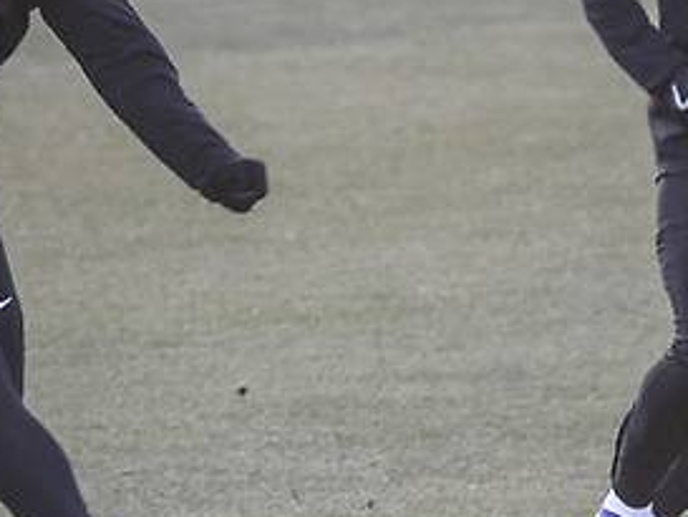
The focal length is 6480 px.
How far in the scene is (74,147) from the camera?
3287 centimetres

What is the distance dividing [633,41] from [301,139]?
17.1 meters

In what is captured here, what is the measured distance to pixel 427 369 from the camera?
902 inches

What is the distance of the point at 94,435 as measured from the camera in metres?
20.9

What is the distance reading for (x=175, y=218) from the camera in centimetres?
2927

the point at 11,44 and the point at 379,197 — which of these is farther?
the point at 379,197

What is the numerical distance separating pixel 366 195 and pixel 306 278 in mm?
3897

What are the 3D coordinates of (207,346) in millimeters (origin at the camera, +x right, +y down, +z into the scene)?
(-498, 323, 23741)

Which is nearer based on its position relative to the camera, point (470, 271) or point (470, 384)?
point (470, 384)

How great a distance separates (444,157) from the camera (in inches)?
1265

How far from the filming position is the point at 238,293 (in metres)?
25.8

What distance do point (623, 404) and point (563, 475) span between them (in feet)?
6.74

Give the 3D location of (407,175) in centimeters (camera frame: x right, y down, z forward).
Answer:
(30, -40, 3125)

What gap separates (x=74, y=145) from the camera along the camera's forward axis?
33027 millimetres

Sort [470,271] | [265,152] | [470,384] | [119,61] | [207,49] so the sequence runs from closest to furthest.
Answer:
1. [119,61]
2. [470,384]
3. [470,271]
4. [265,152]
5. [207,49]

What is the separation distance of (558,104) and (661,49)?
19129mm

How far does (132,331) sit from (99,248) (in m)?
3.40

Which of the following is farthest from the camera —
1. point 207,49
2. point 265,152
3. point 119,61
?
point 207,49

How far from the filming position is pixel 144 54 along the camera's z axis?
573 inches

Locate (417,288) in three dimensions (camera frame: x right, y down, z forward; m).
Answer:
(0.29, 0.12, 25.94)

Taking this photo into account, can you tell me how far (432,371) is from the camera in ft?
74.9

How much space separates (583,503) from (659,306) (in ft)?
20.5

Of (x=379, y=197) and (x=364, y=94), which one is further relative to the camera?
(x=364, y=94)
